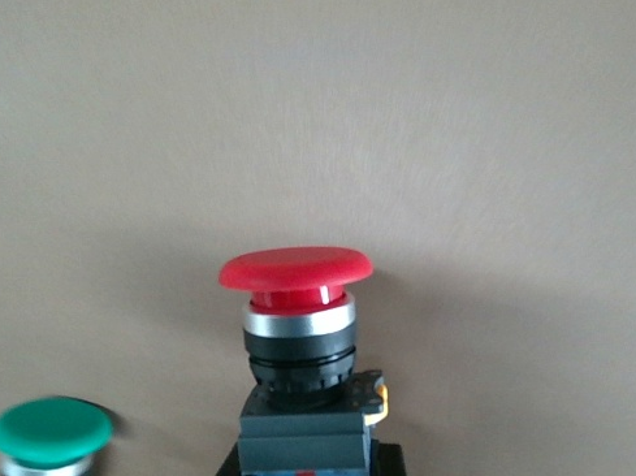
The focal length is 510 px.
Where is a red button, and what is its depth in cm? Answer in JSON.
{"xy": [290, 281], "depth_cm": 11.7}
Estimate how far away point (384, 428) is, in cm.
19.8
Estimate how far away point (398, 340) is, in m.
0.193
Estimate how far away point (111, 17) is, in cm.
18.4
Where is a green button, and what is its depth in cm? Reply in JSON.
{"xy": [51, 432], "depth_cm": 17.9}
